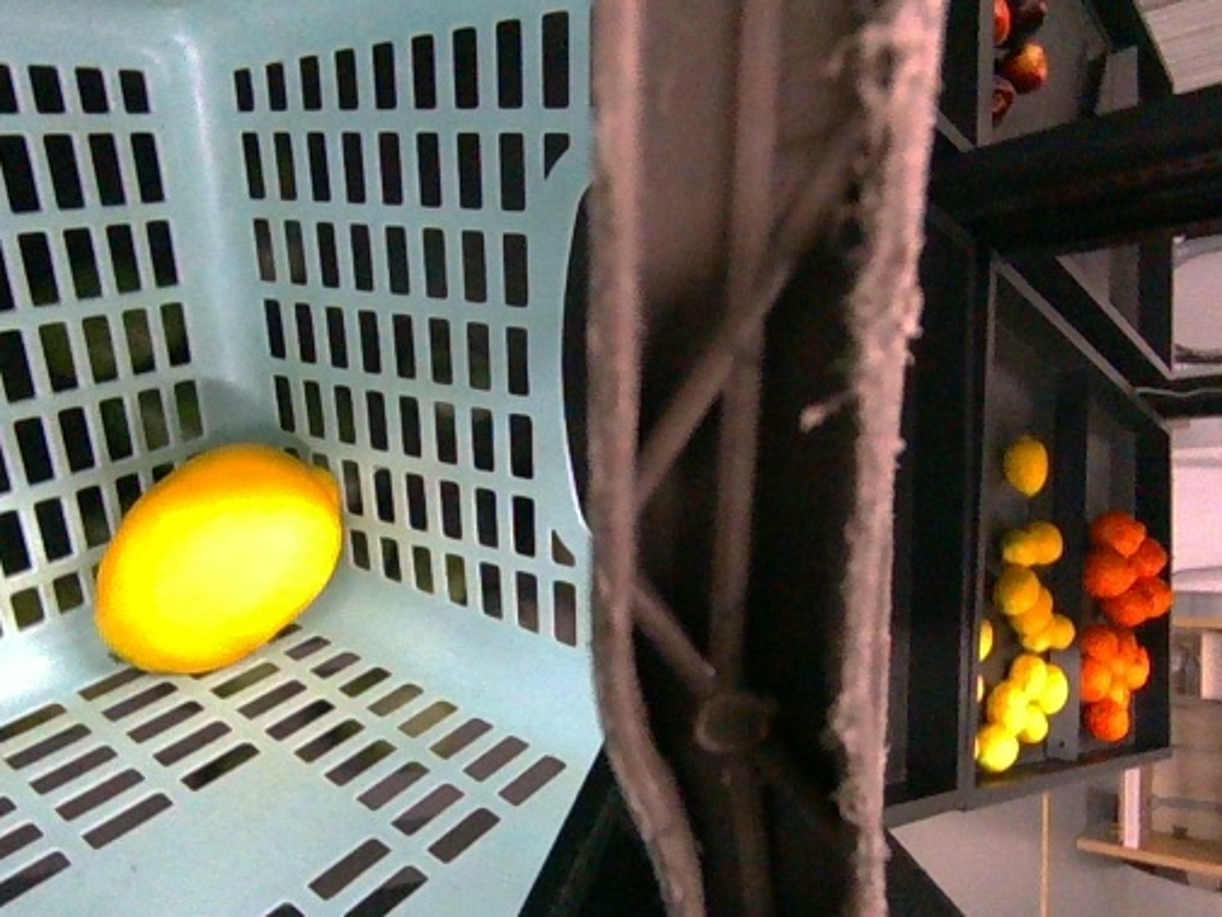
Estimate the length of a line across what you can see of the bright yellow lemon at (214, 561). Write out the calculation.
Actual size ≈ 4.2 cm
Edges: (120, 656), (311, 464)
Size in the image = sqrt((311 - 120)^2 + (656 - 464)^2) = 271 px
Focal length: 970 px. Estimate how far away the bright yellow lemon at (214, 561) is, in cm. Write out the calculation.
Distance from the camera = focal length * actual size / size in the image = 970 * 4.2 / 271 = 15.0 cm
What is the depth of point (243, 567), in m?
0.151
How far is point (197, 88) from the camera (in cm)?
15.1
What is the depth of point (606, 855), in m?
0.070
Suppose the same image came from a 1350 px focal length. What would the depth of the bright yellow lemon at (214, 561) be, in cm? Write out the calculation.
Distance from the camera = focal length * actual size / size in the image = 1350 * 4.2 / 271 = 20.9 cm
